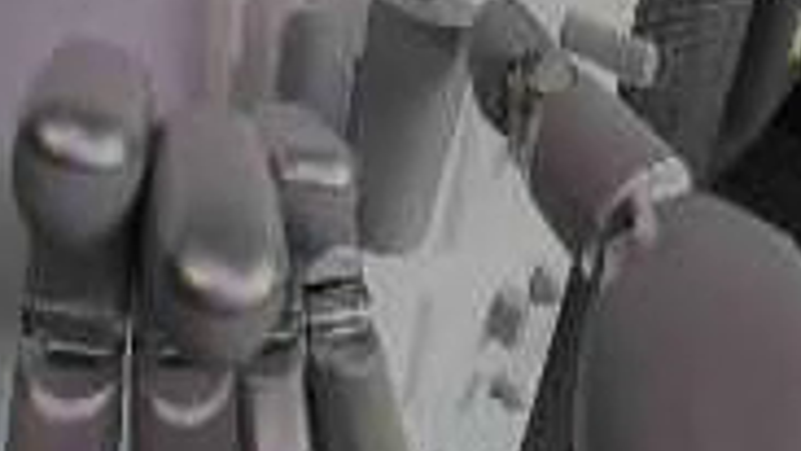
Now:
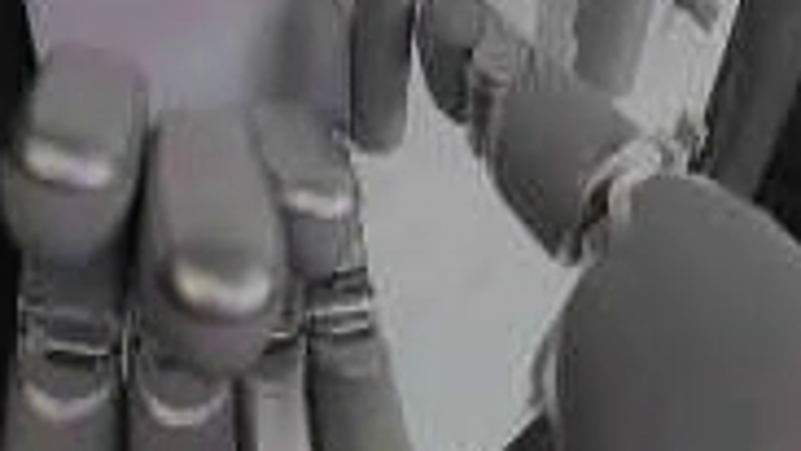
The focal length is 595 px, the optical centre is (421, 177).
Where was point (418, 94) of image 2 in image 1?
hidden
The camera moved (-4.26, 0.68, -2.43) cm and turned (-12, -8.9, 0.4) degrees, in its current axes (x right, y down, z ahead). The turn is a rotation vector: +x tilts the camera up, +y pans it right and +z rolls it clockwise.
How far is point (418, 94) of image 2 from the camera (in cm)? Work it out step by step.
Same point in image 1: hidden, so can't triangulate
Depth ≈ 17.3 cm
